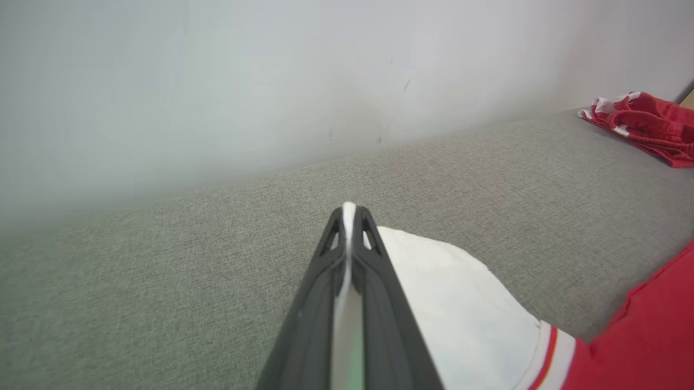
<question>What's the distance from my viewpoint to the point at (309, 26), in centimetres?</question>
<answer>27cm</answer>
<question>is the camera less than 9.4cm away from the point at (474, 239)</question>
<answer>No</answer>
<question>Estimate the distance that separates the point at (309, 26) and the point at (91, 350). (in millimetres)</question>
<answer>304mm</answer>
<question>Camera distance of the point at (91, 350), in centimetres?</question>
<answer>11cm</answer>
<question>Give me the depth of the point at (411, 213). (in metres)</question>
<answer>0.19m</answer>
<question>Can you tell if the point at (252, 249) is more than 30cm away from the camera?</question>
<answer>No</answer>
